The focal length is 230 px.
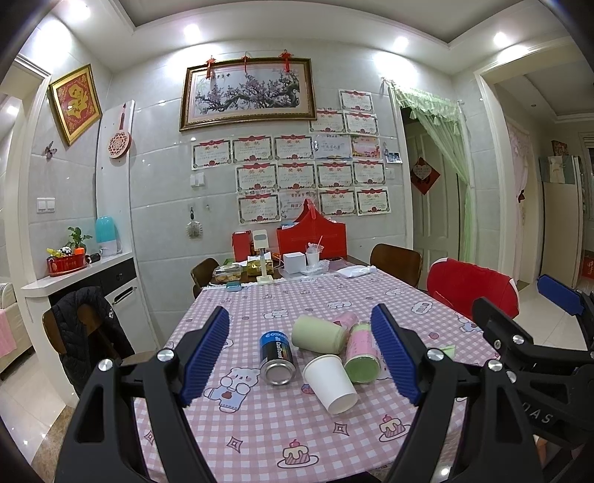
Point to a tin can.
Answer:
[277, 359]

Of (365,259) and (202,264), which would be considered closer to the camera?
(202,264)

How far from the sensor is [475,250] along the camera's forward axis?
6.111ft

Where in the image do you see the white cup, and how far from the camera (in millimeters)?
(329, 383), 308 millimeters

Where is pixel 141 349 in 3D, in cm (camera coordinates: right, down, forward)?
(-111.4, 71.5, 122.5)

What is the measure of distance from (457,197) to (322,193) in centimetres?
155.2

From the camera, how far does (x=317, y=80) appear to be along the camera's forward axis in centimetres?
139.8

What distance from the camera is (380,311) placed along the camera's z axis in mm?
106

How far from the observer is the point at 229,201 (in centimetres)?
144.6

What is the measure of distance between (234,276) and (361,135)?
4.348 ft

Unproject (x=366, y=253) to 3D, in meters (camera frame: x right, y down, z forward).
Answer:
(0.510, 0.034, 1.664)

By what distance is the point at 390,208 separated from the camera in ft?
5.40

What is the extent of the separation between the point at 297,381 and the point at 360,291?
1.667 ft

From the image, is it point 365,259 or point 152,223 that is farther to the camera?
point 365,259

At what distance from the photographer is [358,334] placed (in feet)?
1.39

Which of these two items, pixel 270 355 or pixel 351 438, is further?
pixel 270 355

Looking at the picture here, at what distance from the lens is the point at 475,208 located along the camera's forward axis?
179.3 cm

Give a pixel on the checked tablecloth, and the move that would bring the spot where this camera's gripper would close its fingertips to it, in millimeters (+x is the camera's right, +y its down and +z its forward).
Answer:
[260, 438], offset (-56, 247, 119)

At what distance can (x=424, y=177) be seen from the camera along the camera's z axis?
2.20 m

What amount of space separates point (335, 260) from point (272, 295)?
21.96 inches
